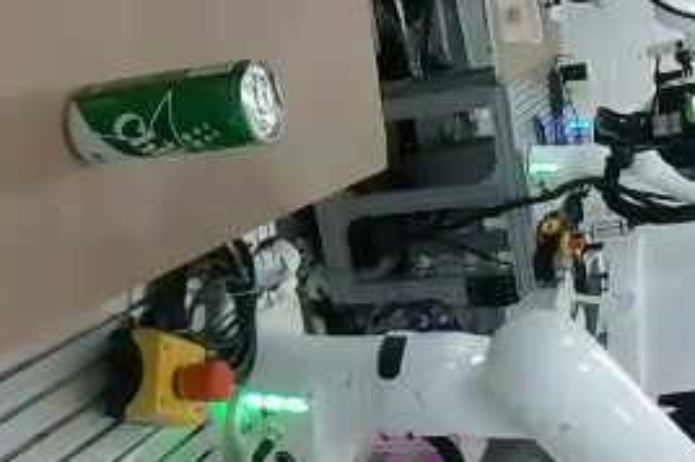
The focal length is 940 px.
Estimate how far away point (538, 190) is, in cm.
265.6
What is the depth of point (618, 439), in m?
0.838
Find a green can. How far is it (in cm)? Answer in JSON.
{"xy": [229, 102], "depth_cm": 53.1}
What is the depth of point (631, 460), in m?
0.834
